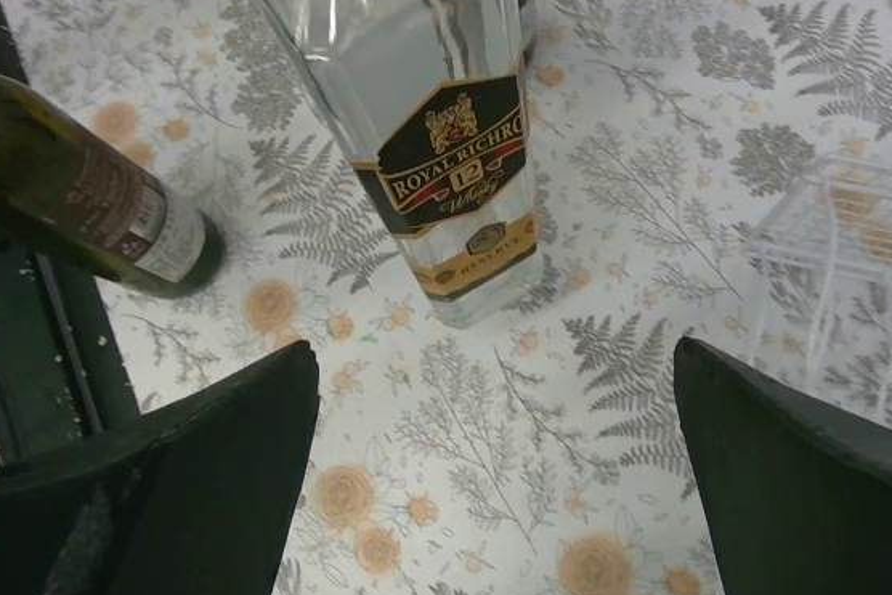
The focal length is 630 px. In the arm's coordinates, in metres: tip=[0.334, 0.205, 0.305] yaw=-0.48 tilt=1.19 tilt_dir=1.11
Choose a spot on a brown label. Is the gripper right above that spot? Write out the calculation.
Brown label: at (499, 246)
Going straight down, the gripper lands at: (516, 439)
Gap right in the image ≈ -0.003 m
Gap up in the image ≈ 0.069 m
Image right, in the arm's axes = (cos(yaw), sin(yaw)) = (cos(-0.48), sin(-0.48)) = (0.887, -0.462)
Image up, in the arm's axes = (-sin(yaw), cos(yaw)) = (0.462, 0.887)
Move = gap right · image right + gap up · image up = -0.003 · (0.887, -0.462) + 0.069 · (0.462, 0.887) = (0.029, 0.063) m
Goal = tip + move = (0.334, 0.205) + (0.029, 0.063) = (0.363, 0.268) m
Length of the move = √(0.029² + 0.063²) = 0.069 m
Lined up (within 0.02 m)? 0.069 ≥ 0.02, so no
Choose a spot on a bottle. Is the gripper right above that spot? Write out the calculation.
Bottle: at (61, 193)
Going straight down, the gripper lands at: (516, 439)
Gap right in the image ≈ -0.227 m
Gap up in the image ≈ 0.112 m
Image right, in the arm's axes = (cos(yaw), sin(yaw)) = (cos(-0.48), sin(-0.48)) = (0.887, -0.462)
Image up, in the arm's axes = (-sin(yaw), cos(yaw)) = (0.462, 0.887)
Move = gap right · image right + gap up · image up = -0.227 · (0.887, -0.462) + 0.112 · (0.462, 0.887) = (-0.150, 0.204) m
Goal = tip + move = (0.334, 0.205) + (-0.150, 0.204) = (0.184, 0.409) m
Length of the move = √((-0.150)² + 0.204²) = 0.253 m
Lined up (within 0.02 m)? 0.253 ≥ 0.02, so no
